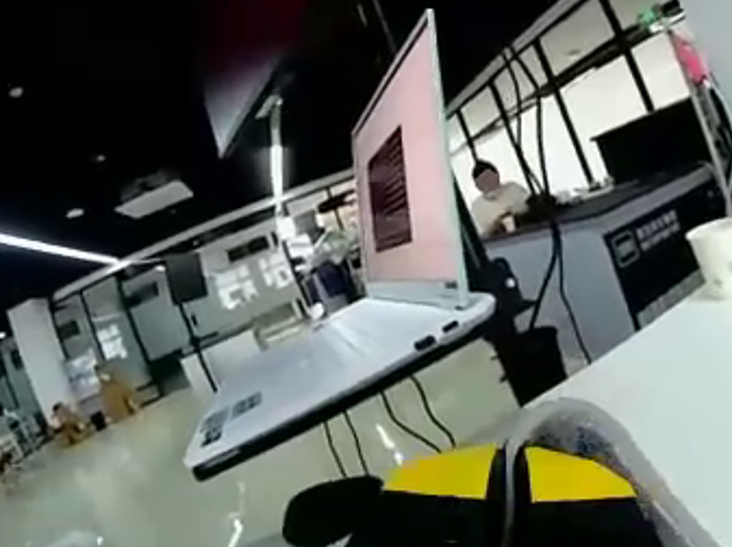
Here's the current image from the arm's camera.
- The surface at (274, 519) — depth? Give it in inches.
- 78.6 in
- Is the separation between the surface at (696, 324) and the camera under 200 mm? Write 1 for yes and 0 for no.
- 0
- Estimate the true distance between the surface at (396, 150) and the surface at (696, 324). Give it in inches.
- 14.6 in
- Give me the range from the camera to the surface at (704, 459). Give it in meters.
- 0.214 m
